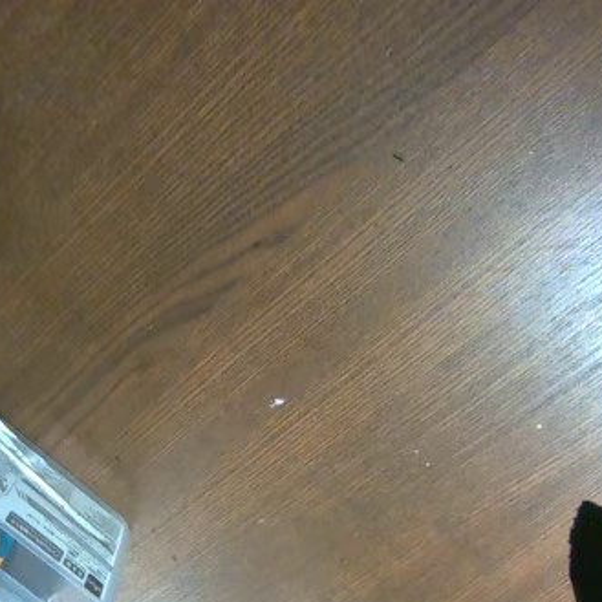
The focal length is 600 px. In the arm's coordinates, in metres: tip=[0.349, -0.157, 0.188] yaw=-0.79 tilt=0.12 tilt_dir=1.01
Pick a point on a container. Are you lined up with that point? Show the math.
Container: pixel (41, 533)
Spot straight below the gripper: (256, 274)
Offset right in the picture ≈ -0.095 m
Offset up in the picture ≈ -0.110 m
Picture right, in the arm's axes = (cos(yaw), sin(yaw)) = (cos(-0.79), sin(-0.79)) = (0.704, -0.710)
Picture up, in the arm's axes = (-sin(yaw), cos(yaw)) = (0.710, 0.704)
Move = offset right × picture right + offset up × picture up = -0.095 × (0.704, -0.710) + (-0.110) × (0.710, 0.704) = (-0.145, -0.010) m
Target = tip + move = (0.349, -0.157) + (-0.145, -0.010) = (0.204, -0.167) m
Length of the move = √((-0.145)² + (-0.010)²) = 0.145 m
Lined up (within 0.02 m)? 0.145 ≥ 0.02, so no
